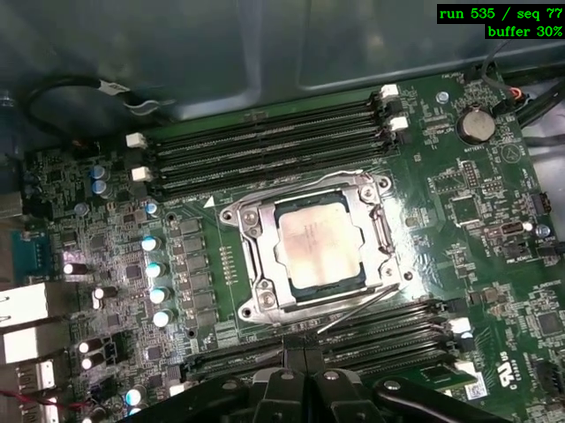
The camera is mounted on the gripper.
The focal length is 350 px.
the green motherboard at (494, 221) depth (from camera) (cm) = 20.8
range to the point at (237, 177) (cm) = 20.4
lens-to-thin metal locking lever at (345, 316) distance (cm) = 19.4
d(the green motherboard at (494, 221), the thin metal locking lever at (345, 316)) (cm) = 10.7
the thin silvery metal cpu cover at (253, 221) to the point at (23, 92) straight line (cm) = 12.3
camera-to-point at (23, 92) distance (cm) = 15.4
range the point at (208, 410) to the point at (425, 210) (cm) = 16.6
